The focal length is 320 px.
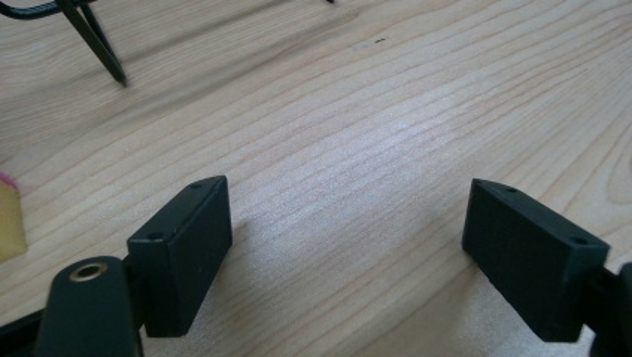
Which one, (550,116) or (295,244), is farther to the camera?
(550,116)

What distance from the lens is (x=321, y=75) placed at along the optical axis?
0.456ft

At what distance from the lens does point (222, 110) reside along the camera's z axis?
0.129 m

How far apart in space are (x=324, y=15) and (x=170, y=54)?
75mm

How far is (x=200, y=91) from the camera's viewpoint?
0.439 feet

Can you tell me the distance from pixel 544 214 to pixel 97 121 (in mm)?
150

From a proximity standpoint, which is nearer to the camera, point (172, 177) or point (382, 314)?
point (382, 314)

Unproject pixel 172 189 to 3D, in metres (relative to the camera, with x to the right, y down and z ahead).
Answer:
(-0.050, 0.004, 0.112)

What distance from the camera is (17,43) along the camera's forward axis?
0.147 metres

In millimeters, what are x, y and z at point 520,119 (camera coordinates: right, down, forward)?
(82, -24, 128)

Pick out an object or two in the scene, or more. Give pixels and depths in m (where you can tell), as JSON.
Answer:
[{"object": "wire rack", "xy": [93, 37]}, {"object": "sponge", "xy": [9, 219], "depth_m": 0.100}]

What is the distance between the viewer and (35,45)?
14.6 centimetres

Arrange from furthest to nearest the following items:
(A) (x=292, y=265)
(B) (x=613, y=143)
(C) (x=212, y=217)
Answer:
1. (B) (x=613, y=143)
2. (A) (x=292, y=265)
3. (C) (x=212, y=217)

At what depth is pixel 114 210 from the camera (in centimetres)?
10.8

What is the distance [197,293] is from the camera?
71 mm

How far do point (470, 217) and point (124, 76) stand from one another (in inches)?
5.38

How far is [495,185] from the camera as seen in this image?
8.4 centimetres

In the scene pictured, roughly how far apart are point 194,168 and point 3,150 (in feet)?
0.236
